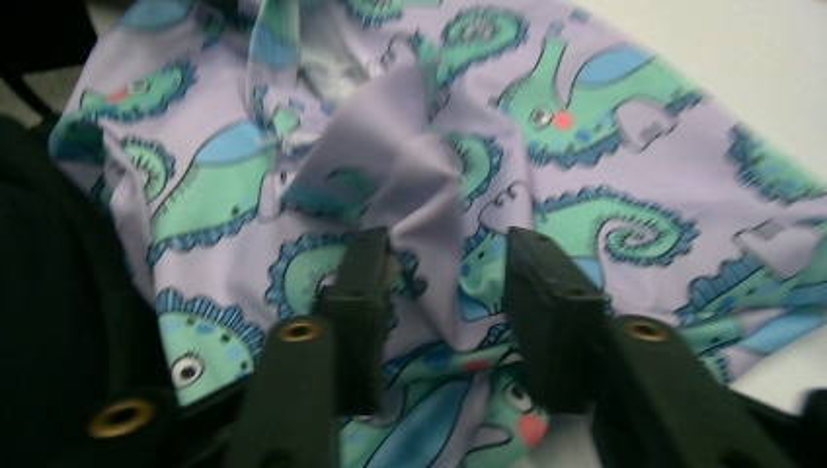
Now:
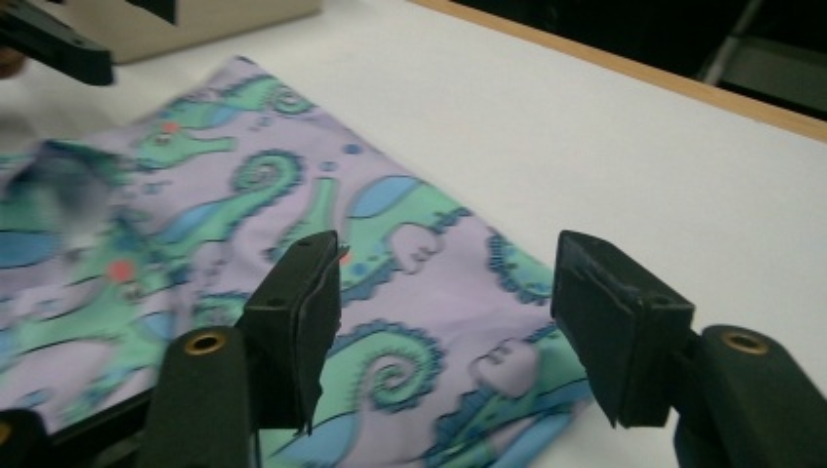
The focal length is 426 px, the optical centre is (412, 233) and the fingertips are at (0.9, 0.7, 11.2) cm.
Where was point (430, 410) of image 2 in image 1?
[684, 271]
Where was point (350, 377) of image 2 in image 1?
[583, 231]
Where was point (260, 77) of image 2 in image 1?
out of view
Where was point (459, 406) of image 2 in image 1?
[720, 272]
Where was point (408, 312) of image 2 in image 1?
[639, 184]
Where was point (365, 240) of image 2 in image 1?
[591, 109]
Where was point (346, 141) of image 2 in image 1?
[570, 7]
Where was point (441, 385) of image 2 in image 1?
[696, 250]
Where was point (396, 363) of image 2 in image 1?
[629, 227]
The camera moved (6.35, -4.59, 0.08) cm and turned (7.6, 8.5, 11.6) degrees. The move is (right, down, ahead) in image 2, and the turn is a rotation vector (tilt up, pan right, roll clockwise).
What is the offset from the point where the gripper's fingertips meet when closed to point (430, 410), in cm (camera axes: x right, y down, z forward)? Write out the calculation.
In image 1: (684, 271)
Lens distortion: small
With the camera's turn undone = (684, 271) rotated by (-7.6, -8.5, -11.6) degrees = (612, 277)
Parallax in x = 612 − 430 = 182 px
Pixels from centre = 612 − 412 = 200 px
Depth = (focal length × move right − pixels from centre × move ahead) / parallax = (426 × 6.35 − 200 × 0.08) / 182 = (2705.1 − 16) / 182 = 2689.1 / 182 = 14.8 cm
Right of the camera = (x − centre x) × depth / focal length = (430 − 412) × 14.8 / 426 = 0.6 cm
Down from the camera = (y − centre y) × depth / focal length = (410 − 233) × 14.8 / 426 = 6.1 cm
From the fingertips = (right, down, depth) − fingertips = (0.6, 6.1, 14.8) − (0.9, 0.7, 11.2) = (-0.3, 5.4, 3.6) cm
Between the fingers? no
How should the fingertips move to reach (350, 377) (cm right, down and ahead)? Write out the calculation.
In image 1: (583, 231)
Lens distortion: small
With the camera's turn undone = (583, 231) rotated by (-7.6, -8.5, -11.6) degrees = (516, 259)
Parallax in x = 516 − 350 = 166 px
Pixels from centre = 516 − 412 = 104 px
Depth = (focal length × move right − pixels from centre × move ahead) / parallax = (426 × 6.35 − 104 × 0.08) / 166 = (2705.1 − 8.32) / 166 = 2696.78 / 166 = 16.2 cm
Right of the camera = (x − centre x) × depth / focal length = (350 − 412) × 16.2 / 426 = -2.4 cm
Down from the camera = (y − centre y) × depth / focal length = (377 − 233) × 16.2 / 426 = 5.5 cm
From the fingertips = (right, down, depth) − fingertips = (-2.4, 5.5, 16.2) − (0.9, 0.7, 11.2) = (-3.3, 4.8, 5.0) cm
Between the fingers? no
